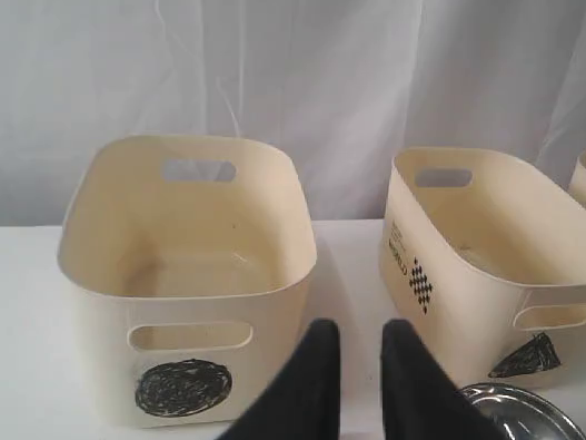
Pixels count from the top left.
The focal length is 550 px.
sideways offset the shiny steel bowl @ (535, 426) vs gripper
Reply in plain English.

Maybe 13.5cm right.

How far forward of the tool tip is the shiny steel bowl, along the tool axis? Reply in plain English.

Close to 23.5cm.

From the hand camera, give the shiny steel bowl's vertical offset from the gripper centerline. Reply in plain English.

22.6cm down in the tool frame.

